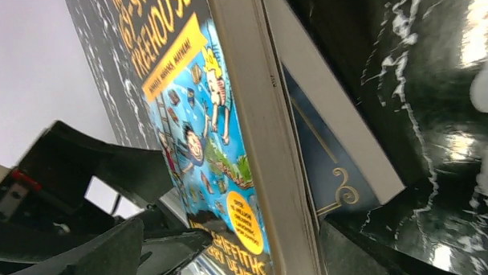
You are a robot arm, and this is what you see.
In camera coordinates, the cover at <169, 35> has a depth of 14 centimeters.
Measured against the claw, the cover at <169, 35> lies left.
